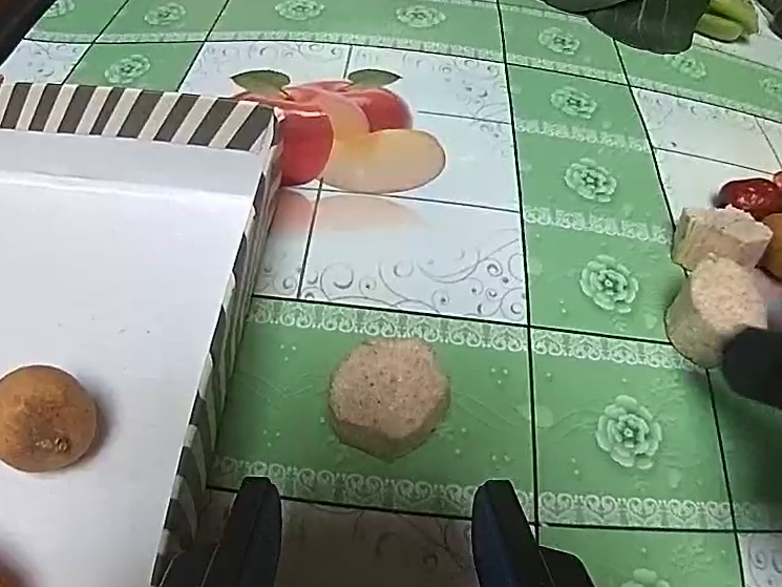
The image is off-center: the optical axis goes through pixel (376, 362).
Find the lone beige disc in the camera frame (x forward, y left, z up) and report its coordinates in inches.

(6.3, -0.2, -0.5)

